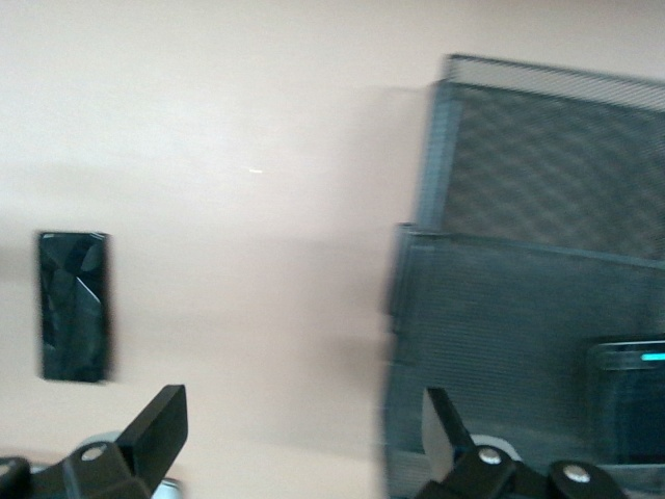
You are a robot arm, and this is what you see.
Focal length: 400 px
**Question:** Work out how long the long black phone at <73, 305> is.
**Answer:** 15.8 cm

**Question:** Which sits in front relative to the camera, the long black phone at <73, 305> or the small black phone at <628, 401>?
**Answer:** The small black phone

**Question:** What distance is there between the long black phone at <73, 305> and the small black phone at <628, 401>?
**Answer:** 48.6 cm

